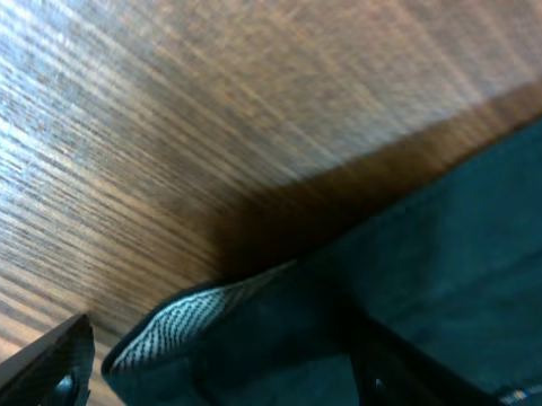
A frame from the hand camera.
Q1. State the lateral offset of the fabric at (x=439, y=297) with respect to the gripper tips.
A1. Roughly 6.0 cm right.

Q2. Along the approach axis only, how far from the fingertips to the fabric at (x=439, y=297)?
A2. Something like 0.8 cm.

